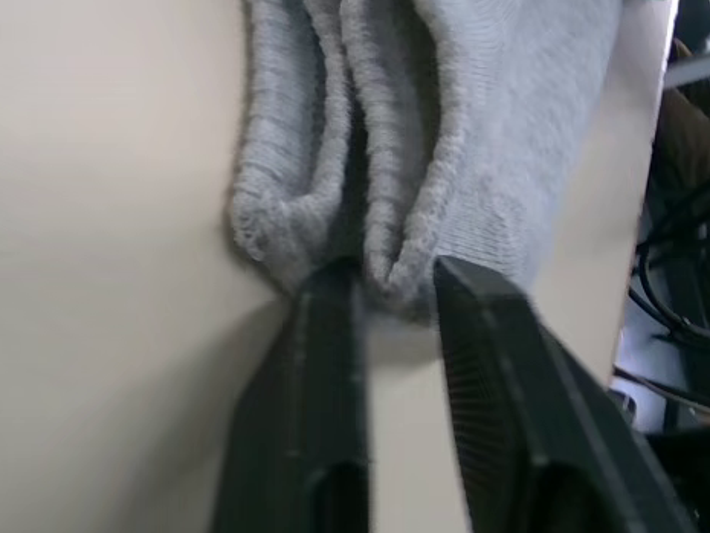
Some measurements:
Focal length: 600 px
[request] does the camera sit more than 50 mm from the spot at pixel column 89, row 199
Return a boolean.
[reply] True
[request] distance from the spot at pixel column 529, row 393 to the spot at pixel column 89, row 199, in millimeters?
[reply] 59 mm
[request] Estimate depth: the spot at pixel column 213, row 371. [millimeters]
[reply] 87 mm
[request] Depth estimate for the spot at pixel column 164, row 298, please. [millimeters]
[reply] 83 mm
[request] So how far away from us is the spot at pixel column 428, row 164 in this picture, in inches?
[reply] 3.7 in
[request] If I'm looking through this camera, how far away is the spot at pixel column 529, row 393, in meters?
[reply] 0.066 m
